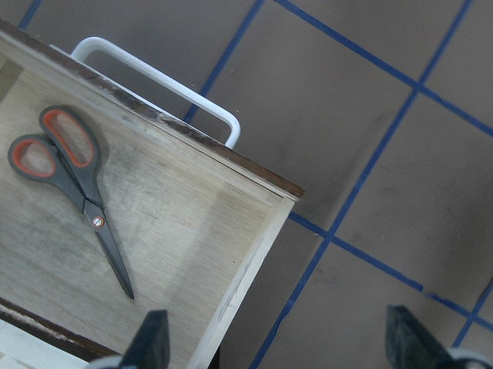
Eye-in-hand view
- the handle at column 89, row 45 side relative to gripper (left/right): Left
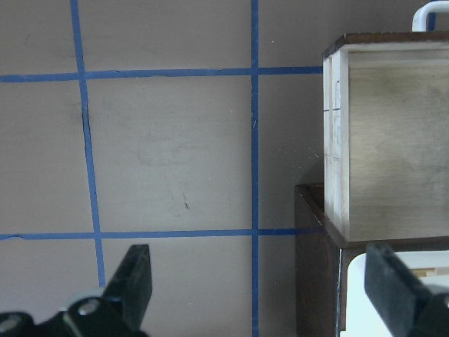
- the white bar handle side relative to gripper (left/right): Right
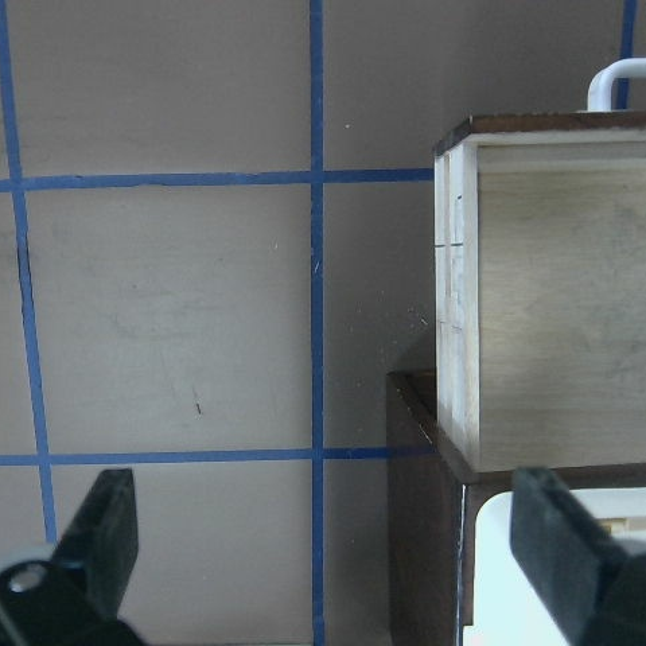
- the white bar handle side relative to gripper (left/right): Right
